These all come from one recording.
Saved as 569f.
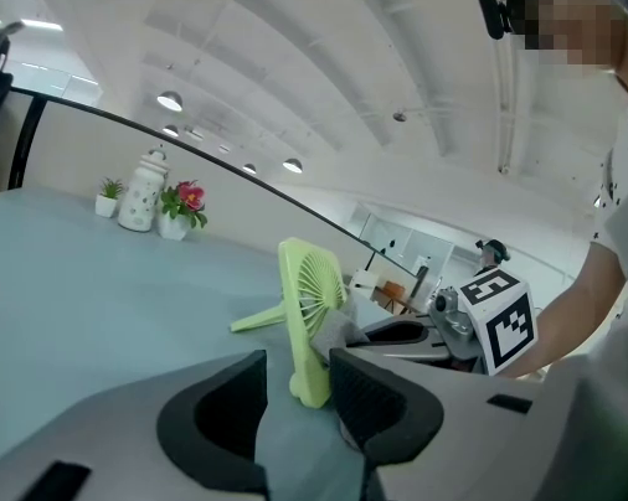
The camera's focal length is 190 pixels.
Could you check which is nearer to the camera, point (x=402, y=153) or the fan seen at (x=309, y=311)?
The fan seen at (x=309, y=311)
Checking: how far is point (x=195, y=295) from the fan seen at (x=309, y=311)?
Around 0.173 m
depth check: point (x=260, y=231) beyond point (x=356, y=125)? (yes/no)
No
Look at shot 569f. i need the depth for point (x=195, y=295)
Around 0.227 m
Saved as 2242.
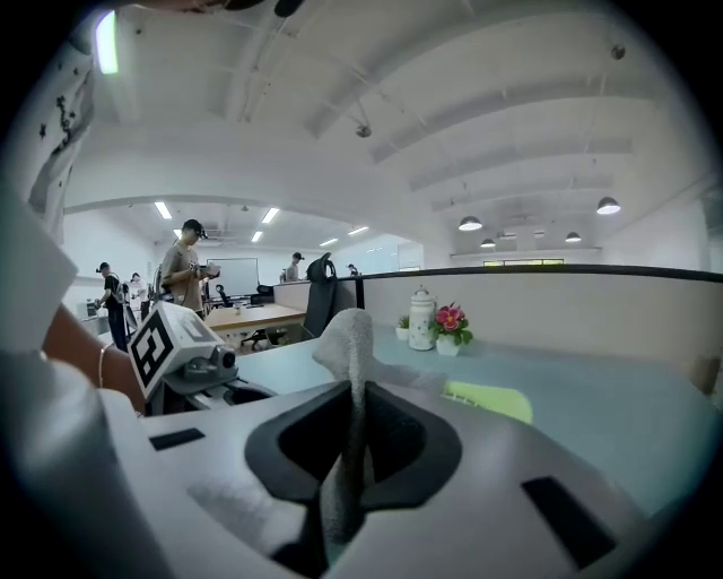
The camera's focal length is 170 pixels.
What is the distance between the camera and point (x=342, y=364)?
Around 0.113 m
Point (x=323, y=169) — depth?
Around 2.417 m
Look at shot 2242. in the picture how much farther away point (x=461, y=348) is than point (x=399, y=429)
Around 0.394 m
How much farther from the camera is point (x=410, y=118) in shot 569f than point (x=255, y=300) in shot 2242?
0.734 m
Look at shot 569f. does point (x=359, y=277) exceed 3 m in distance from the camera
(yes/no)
No
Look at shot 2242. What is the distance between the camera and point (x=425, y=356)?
Around 0.445 m
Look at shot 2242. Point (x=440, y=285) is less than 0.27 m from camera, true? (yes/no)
No
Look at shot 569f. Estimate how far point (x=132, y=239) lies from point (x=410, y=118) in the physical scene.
Around 4.056 m
